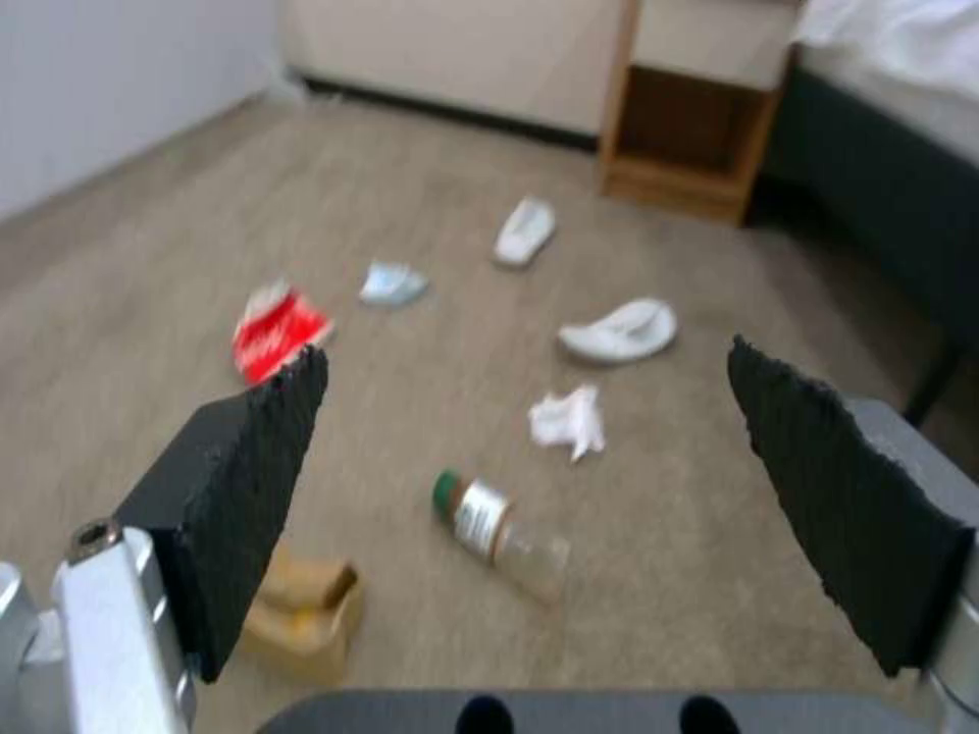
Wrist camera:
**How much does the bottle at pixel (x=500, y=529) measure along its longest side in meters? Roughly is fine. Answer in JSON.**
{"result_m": 0.17}

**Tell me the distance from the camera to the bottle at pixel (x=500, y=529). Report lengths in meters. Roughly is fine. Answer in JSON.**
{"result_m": 0.55}

